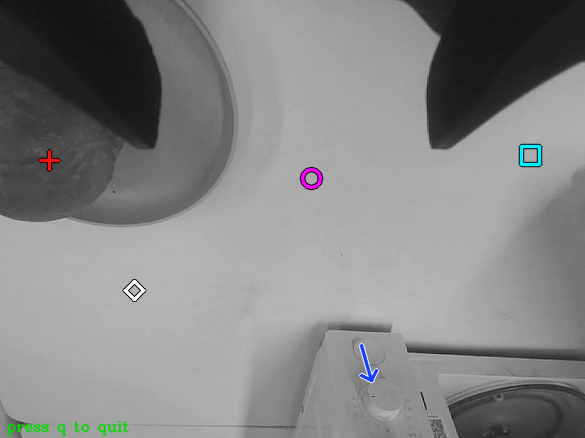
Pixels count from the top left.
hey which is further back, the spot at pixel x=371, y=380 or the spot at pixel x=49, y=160 the spot at pixel x=371, y=380
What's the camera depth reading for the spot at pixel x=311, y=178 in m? 0.406 metres
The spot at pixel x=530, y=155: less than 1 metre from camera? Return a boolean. true
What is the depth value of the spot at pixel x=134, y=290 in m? 0.482 metres
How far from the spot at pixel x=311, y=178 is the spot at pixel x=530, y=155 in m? 0.194 metres
